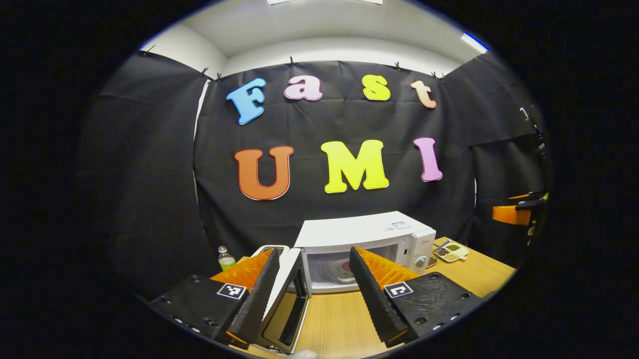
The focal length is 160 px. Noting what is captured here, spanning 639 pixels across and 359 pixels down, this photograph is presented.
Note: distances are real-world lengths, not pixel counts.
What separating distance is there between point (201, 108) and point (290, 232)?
95.5cm

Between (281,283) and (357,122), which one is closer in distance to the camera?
(281,283)

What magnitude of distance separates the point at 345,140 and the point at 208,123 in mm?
764

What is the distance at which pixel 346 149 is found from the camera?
30.57 inches

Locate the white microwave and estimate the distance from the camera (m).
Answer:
[364,234], 0.402 m

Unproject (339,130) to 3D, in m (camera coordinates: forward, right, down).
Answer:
(0.781, 0.112, -0.298)

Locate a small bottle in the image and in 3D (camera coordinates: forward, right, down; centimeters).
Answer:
[225,258], at (39.3, -29.3, 27.7)

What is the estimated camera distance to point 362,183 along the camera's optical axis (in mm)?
779

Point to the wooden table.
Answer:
(339, 319)

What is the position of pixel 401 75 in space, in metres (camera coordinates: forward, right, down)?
(0.775, 0.595, -0.859)

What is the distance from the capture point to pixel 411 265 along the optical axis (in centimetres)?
33.9

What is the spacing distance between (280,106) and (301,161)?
14.56 inches

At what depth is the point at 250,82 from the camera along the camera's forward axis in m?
0.735

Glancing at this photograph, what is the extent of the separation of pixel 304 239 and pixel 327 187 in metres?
0.405

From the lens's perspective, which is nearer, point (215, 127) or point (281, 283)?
point (281, 283)

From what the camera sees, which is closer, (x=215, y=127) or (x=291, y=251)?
(x=291, y=251)

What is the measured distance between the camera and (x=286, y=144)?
2.505 ft

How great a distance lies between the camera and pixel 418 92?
76.1cm

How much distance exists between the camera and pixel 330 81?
0.771 metres

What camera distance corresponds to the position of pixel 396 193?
0.771m
